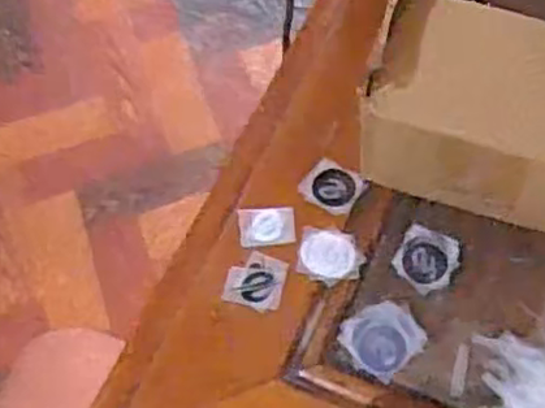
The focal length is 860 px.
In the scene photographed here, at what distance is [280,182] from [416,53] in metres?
0.128

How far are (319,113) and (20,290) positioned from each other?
73.0 centimetres

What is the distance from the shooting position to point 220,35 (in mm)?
1312

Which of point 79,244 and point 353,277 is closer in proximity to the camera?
point 353,277

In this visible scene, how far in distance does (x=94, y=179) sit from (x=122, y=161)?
0.045m

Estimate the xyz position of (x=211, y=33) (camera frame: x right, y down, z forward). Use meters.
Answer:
(-0.093, -0.259, 1.306)

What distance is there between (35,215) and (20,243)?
1.67 inches

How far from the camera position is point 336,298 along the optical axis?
18.33 inches

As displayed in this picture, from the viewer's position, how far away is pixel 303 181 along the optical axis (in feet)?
1.635

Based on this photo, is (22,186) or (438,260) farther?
(22,186)

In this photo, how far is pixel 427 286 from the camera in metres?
0.467

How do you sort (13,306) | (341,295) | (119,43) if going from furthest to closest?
(119,43) > (13,306) > (341,295)

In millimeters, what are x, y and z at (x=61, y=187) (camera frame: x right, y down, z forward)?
(-283, -22, 1174)

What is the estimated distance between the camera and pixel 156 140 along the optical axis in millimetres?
1187

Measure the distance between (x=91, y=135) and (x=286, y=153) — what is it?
2.369ft

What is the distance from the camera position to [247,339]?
1.494 feet

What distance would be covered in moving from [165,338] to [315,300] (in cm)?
8.1

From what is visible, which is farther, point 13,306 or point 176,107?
point 176,107

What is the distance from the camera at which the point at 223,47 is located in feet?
4.319

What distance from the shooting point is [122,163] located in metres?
1.174

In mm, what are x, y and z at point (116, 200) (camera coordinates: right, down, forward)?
(-208, -5, 1166)

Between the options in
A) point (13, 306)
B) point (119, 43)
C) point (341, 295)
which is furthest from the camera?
point (119, 43)

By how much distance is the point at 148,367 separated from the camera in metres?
0.449
